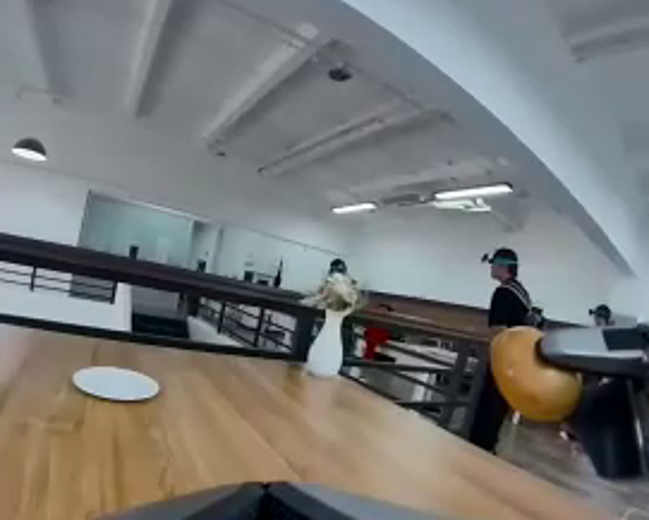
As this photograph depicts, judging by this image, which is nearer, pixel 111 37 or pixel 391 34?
pixel 391 34

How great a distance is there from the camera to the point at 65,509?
8.92 inches

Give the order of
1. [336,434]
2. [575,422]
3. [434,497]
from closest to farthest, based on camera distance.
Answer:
[575,422] → [434,497] → [336,434]

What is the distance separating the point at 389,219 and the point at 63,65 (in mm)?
5933

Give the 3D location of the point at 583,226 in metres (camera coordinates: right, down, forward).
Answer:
(2.358, -0.334, 3.080)

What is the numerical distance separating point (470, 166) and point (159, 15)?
4438mm

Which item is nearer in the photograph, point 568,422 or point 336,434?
point 568,422

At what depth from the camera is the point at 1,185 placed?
179.88 inches

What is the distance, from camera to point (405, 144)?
5125 mm

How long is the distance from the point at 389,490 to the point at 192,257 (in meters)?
6.286

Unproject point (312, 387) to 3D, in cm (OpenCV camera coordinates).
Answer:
(-2.4, 33.0, 90.8)

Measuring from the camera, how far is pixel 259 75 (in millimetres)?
4377

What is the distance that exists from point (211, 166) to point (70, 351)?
610.5 centimetres

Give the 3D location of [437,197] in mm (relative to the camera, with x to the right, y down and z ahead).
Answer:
(1663, -919, 5372)

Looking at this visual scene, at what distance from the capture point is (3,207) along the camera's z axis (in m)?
4.580

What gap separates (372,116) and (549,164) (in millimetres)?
2813

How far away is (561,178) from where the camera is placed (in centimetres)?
246.1

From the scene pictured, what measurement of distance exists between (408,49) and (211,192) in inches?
209.30

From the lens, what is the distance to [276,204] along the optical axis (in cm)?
654.9

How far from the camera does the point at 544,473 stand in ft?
8.787

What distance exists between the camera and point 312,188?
22.117 ft

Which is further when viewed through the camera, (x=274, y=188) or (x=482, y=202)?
(x=274, y=188)

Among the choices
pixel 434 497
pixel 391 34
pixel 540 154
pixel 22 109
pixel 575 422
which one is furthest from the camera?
pixel 22 109
